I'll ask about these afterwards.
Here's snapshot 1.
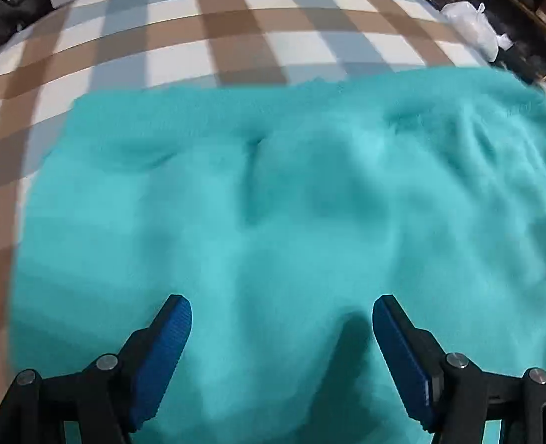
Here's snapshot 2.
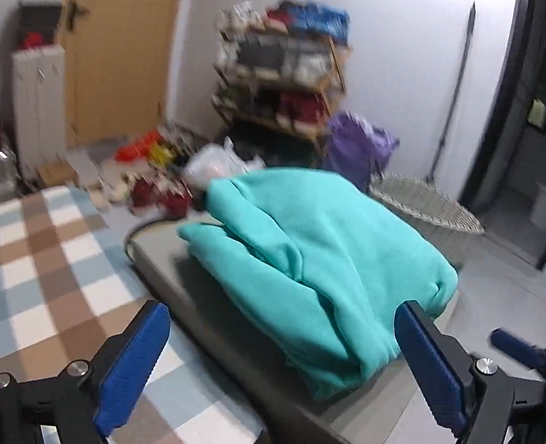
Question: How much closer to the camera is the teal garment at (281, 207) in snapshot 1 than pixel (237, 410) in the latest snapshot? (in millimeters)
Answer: 78

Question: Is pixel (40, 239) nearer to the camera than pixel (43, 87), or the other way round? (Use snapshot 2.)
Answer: pixel (40, 239)

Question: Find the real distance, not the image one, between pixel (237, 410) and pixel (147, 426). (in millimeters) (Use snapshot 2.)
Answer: 75

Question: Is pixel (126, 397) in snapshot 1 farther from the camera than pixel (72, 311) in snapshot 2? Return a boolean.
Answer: false

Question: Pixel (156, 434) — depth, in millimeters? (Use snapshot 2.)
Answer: 179

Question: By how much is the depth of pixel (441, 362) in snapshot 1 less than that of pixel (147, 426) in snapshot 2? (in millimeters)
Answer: 113

